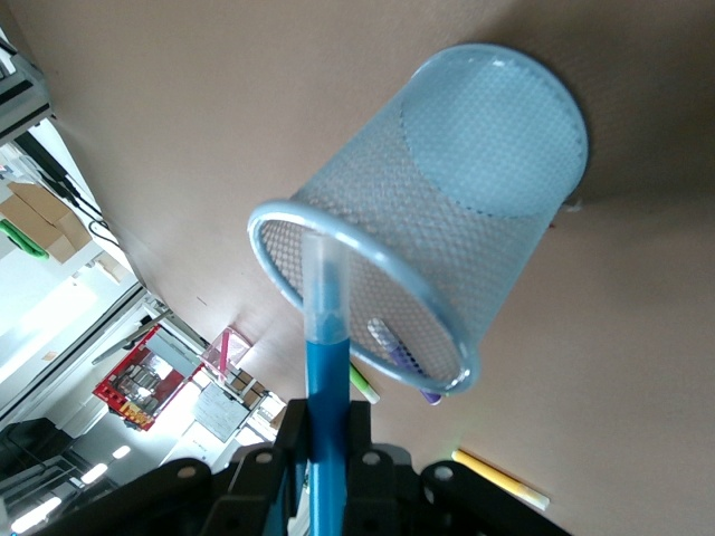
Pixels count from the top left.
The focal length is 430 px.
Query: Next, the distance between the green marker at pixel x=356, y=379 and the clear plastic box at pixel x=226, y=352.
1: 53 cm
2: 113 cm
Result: 1
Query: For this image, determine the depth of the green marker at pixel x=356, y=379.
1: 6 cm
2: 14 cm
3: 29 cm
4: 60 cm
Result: 4
